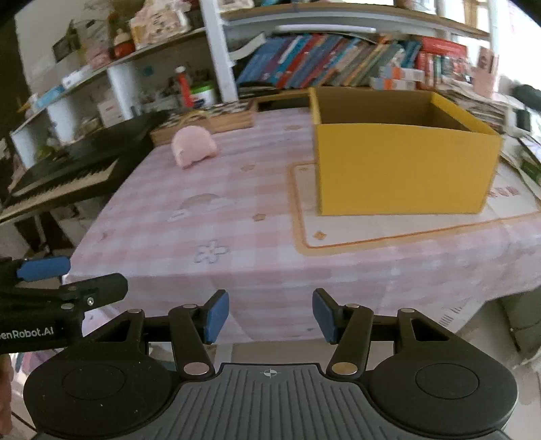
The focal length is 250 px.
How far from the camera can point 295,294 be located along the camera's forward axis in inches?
10.98

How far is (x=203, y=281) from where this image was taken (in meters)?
0.273

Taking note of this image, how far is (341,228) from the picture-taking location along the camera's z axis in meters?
0.285

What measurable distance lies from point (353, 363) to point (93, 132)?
120.1 cm

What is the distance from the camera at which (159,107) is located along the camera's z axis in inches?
31.06

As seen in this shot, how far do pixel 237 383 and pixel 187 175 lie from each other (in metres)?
0.446

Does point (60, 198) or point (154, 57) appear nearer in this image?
point (60, 198)

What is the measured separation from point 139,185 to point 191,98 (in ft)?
1.303

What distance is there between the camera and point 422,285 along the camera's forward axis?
26.8 centimetres

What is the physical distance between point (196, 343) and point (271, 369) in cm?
2.6

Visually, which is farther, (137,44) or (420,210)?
(137,44)

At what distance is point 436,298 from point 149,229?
42.3 centimetres

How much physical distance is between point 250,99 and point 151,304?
23.92 inches

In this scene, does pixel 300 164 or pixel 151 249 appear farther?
pixel 300 164

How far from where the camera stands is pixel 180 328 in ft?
0.253

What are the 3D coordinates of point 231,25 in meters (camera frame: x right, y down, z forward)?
(-0.130, -0.666, 0.597)

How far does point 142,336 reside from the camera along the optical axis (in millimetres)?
68

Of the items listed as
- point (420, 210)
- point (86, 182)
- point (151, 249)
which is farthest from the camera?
point (86, 182)

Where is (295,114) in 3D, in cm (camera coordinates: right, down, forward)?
(6.4, -31.9, 62.4)

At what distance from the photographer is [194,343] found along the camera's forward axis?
6.7cm

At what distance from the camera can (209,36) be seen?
1.728ft

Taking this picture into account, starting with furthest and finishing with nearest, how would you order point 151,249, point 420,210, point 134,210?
point 134,210 → point 151,249 → point 420,210

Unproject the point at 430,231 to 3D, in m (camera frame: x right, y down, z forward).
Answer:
(0.189, -0.003, 0.259)
